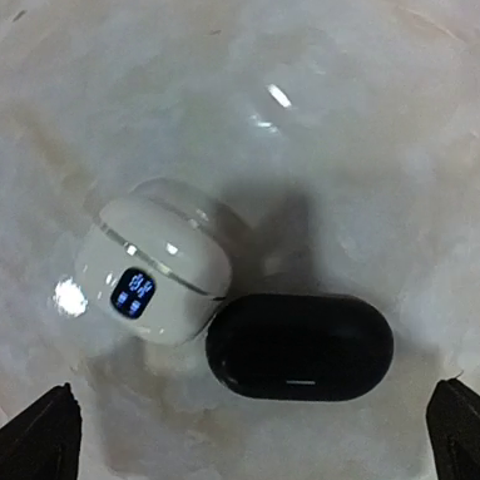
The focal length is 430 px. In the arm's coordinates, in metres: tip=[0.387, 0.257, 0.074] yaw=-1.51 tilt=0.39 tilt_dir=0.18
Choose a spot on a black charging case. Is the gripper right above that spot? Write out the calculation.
Black charging case: pixel (277, 346)
Spot straight below the gripper: (260, 346)
Error right in the image ≈ 0.006 m
Error up in the image ≈ 0.000 m
Image right, in the arm's axes = (cos(yaw), sin(yaw)) = (cos(-1.51), sin(-1.51)) = (0.061, -0.998)
Image up, in the arm's axes = (-sin(yaw), cos(yaw)) = (0.998, 0.061)
Move = error right × image right + error up × image up = 0.006 × (0.061, -0.998) + 0.000 × (0.998, 0.061) = (0.000, -0.006) m
Goal = tip + move = (0.387, 0.257) + (0.000, -0.006) = (0.387, 0.251) m
Distance to move = √(0.000² + (-0.006)²) = 0.006 m
Lined up (within 0.02 m)? 0.006 < 0.02, so yes
